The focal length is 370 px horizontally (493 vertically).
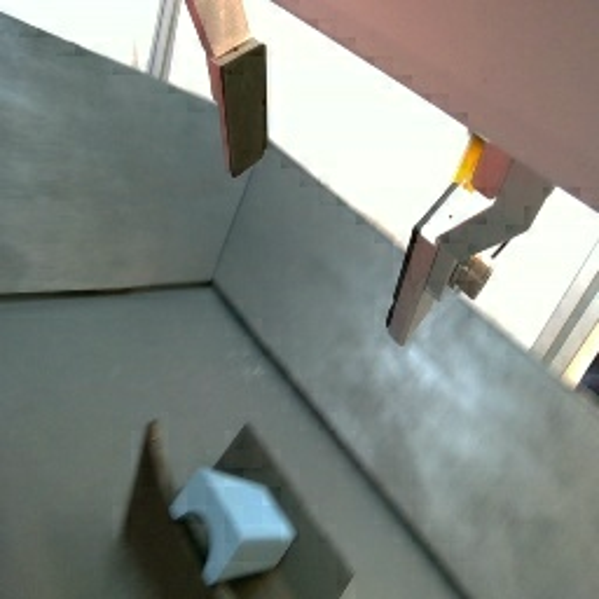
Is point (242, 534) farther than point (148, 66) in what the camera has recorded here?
No

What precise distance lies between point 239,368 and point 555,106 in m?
0.38

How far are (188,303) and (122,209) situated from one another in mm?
113

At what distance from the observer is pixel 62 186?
0.37 metres

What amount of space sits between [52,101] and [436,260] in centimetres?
41.8

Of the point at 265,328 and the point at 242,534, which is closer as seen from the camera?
the point at 242,534

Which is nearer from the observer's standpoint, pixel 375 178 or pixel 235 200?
pixel 235 200

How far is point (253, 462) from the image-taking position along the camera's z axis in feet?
0.97

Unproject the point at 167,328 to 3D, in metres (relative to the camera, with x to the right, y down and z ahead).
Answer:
(-0.141, 0.023, 0.412)

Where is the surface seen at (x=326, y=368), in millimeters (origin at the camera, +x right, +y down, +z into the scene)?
(40, 59, 432)

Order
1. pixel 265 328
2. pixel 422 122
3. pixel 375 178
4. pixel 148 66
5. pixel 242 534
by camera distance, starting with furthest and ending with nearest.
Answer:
1. pixel 148 66
2. pixel 375 178
3. pixel 422 122
4. pixel 265 328
5. pixel 242 534

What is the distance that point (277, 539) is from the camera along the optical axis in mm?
234

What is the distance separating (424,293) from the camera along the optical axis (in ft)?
0.39

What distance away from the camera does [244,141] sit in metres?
0.14

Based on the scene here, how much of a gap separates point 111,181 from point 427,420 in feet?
1.32

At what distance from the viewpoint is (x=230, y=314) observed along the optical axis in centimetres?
49.1

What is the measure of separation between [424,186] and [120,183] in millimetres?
420

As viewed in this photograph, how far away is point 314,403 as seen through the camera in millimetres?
417

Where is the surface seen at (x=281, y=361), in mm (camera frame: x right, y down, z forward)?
(-13, 54, 444)

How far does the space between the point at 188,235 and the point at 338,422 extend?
0.27 metres

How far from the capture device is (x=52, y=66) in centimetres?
37.8

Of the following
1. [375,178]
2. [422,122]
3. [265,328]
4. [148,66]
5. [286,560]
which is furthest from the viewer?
[148,66]

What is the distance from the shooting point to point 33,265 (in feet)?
1.14
